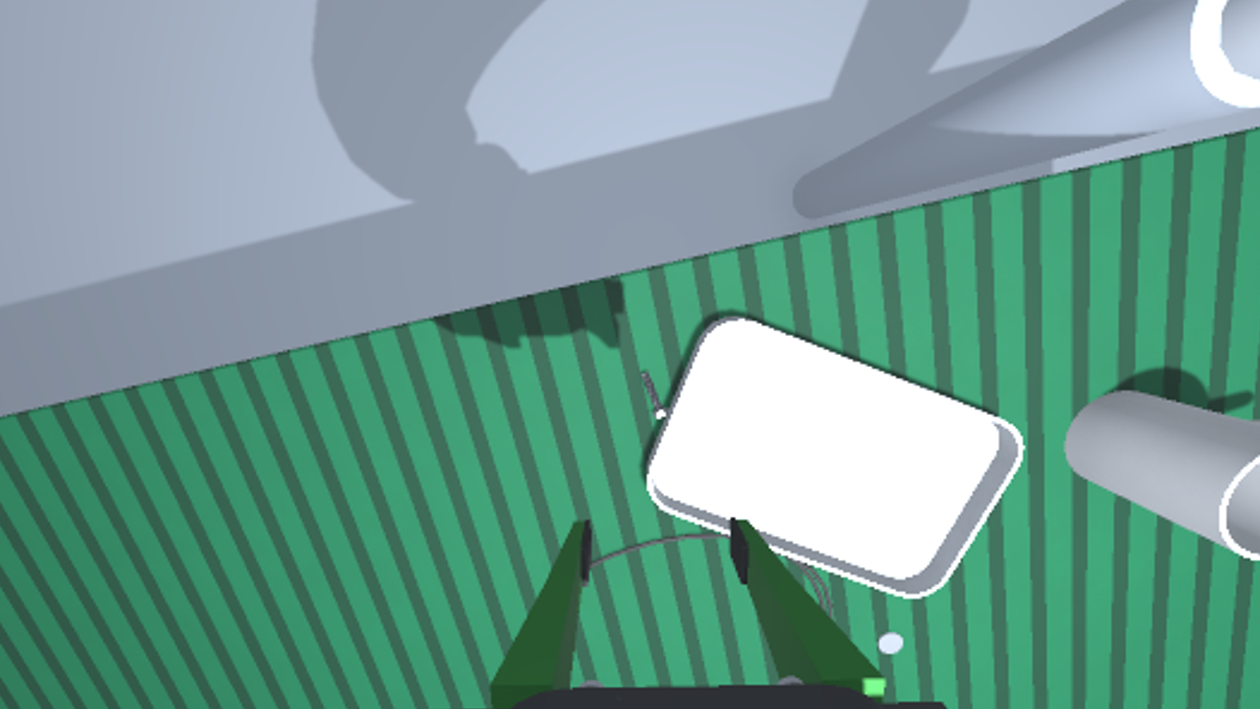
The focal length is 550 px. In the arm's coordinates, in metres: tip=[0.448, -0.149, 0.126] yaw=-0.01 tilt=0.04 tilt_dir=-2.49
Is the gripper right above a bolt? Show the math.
Bolt: at (655, 398)
Going straight down, the gripper lands at: (651, 392)
Offset right in the picture ≈ 0.002 m
Offset up in the picture ≈ -0.004 m
Picture right, in the arm's axes = (cos(yaw), sin(yaw)) = (cos(-0.01), sin(-0.01)) = (1.000, -0.010)
Picture up, in the arm's axes = (-sin(yaw), cos(yaw)) = (0.010, 1.000)
Move = offset right × picture right + offset up × picture up = 0.002 × (1.000, -0.010) + (-0.004) × (0.010, 1.000) = (0.002, -0.004) m
Goal = tip + move = (0.448, -0.149) + (0.002, -0.004) = (0.450, -0.153) m
Length of the move = √(0.002² + (-0.004)²) = 0.004 m
Lined up (within 0.02 m)? 0.004 < 0.02, so yes
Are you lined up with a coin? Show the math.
Coin: at (889, 643)
Going straight down, the gripper lands at: (651, 392)
Offset right in the picture ≈ 0.188 m
Offset up in the picture ≈ -0.205 m
Picture right, in the arm's axes = (cos(yaw), sin(yaw)) = (cos(-0.01), sin(-0.01)) = (1.000, -0.010)
Picture up, in the arm's axes = (-sin(yaw), cos(yaw)) = (0.010, 1.000)
Move = offset right × picture right + offset up × picture up = 0.188 × (1.000, -0.010) + (-0.205) × (0.010, 1.000) = (0.186, -0.207) m
Goal = tip + move = (0.448, -0.149) + (0.186, -0.207) = (0.634, -0.356) m
Length of the move = √(0.186² + (-0.207)²) = 0.278 m
Lined up (within 0.02 m)? 0.278 ≥ 0.02, so no
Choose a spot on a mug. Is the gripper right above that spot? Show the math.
Mug: at (1208, 461)
Going straight down, the gripper lands at: (651, 392)
Offset right in the picture ≈ 0.295 m
Offset up in the picture ≈ -0.019 m
Picture right, in the arm's axes = (cos(yaw), sin(yaw)) = (cos(-0.01), sin(-0.01)) = (1.000, -0.010)
Picture up, in the arm's axes = (-sin(yaw), cos(yaw)) = (0.010, 1.000)
Move = offset right × picture right + offset up × picture up = 0.295 × (1.000, -0.010) + (-0.019) × (0.010, 1.000) = (0.295, -0.022) m
Goal = tip + move = (0.448, -0.149) + (0.295, -0.022) = (0.743, -0.171) m
Length of the move = √(0.295² + (-0.022)²) = 0.296 m
Lined up (within 0.02 m)? 0.296 ≥ 0.02, so no
